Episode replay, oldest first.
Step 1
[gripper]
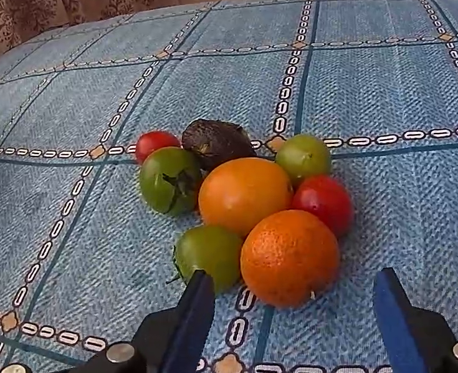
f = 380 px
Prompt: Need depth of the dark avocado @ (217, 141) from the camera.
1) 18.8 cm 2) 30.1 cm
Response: 1

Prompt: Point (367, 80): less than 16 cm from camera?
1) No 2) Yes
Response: 1

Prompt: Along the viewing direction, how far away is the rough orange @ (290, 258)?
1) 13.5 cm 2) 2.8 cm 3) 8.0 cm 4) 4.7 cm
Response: 1

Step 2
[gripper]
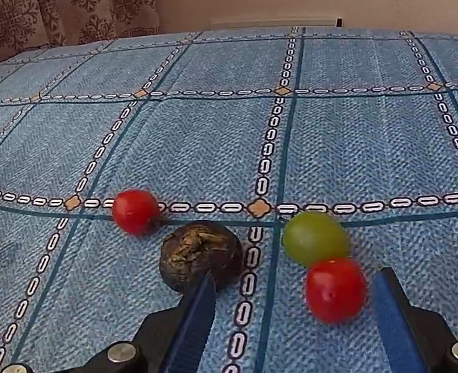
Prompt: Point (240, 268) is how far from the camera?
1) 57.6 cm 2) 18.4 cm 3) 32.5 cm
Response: 2

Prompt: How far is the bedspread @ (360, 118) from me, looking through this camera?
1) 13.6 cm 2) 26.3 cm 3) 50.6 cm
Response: 2

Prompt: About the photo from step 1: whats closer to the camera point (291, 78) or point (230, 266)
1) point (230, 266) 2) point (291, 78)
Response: 1

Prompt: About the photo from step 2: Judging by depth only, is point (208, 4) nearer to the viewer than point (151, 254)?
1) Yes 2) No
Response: 2

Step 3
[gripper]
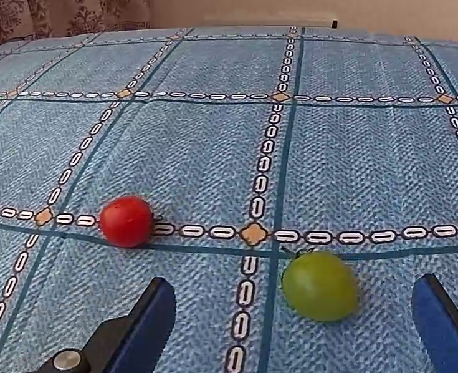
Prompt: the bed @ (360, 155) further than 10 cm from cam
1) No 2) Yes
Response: 2

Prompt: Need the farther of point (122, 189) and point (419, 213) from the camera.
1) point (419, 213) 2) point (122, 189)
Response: 2

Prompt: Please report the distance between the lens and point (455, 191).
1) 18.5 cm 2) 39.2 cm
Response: 1

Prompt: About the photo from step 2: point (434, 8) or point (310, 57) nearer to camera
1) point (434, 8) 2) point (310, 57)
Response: 2

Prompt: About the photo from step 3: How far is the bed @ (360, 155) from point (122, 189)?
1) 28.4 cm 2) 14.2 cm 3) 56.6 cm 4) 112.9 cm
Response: 2

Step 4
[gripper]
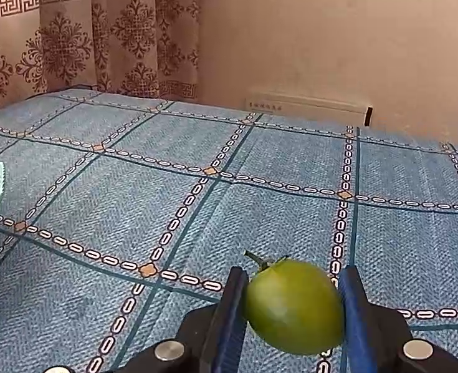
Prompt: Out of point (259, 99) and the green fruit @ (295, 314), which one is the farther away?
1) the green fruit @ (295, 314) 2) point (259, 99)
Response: 2

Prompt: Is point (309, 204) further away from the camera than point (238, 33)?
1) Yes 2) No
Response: 2

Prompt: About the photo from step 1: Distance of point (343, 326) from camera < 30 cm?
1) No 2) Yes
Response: 2

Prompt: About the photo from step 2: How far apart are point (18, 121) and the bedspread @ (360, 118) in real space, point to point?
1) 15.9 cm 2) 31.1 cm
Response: 2

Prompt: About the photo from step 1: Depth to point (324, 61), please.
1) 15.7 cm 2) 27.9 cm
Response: 2

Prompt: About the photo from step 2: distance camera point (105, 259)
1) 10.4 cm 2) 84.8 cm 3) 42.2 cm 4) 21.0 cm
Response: 4

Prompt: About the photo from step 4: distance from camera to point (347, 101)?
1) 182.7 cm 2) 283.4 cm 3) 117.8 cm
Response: 3

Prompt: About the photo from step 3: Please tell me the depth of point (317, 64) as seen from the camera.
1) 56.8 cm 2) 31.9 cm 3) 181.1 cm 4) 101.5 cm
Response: 2

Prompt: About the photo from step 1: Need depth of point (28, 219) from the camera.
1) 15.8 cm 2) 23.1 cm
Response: 2

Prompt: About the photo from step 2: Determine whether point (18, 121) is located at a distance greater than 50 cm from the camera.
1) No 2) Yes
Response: 1

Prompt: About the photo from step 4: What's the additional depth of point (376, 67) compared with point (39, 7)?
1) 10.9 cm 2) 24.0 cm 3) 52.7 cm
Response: 3

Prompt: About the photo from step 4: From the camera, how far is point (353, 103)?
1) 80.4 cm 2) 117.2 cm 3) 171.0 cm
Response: 2

